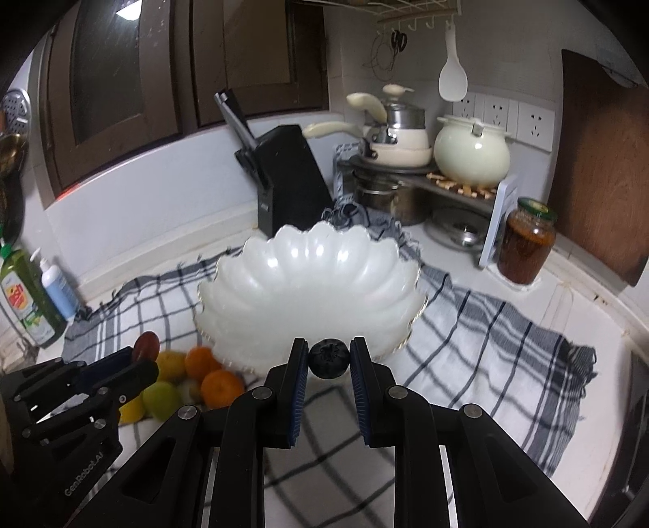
whether point (428,372) is farther from the viewer than point (321,427)
(Y/N) -> Y
whether point (342,66) is farther from the viewer than point (126,282)
(Y/N) -> Y
whether point (455,281) is farther from the viewer than point (215,213)
(Y/N) -> N
Please report the distance between the lens and point (470,381). -> Its depth is about 9.6 in.
In three-dimensional space, how far apart are point (126,282) and point (215,213)? -> Around 10.2 in.
